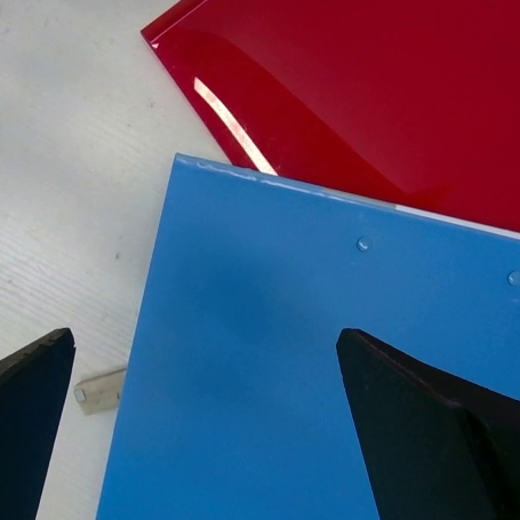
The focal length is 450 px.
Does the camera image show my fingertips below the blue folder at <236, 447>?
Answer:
No.
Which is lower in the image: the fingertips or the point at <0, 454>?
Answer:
The point at <0, 454>.
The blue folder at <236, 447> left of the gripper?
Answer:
No.
